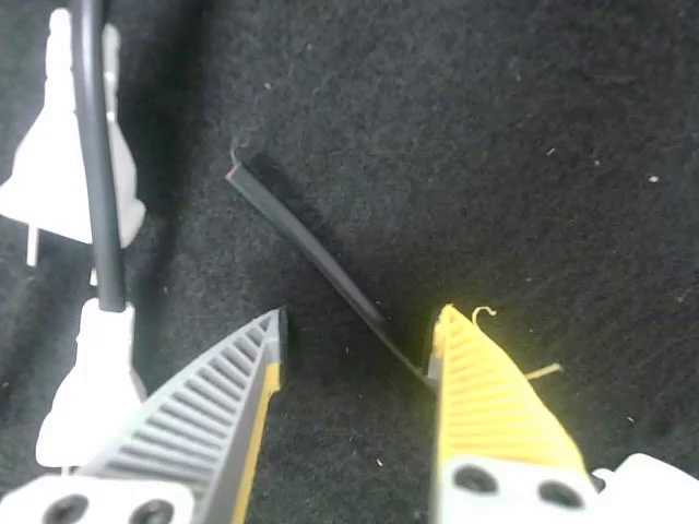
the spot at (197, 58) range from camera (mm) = 99
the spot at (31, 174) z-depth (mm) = 90
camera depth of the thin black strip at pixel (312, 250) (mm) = 113
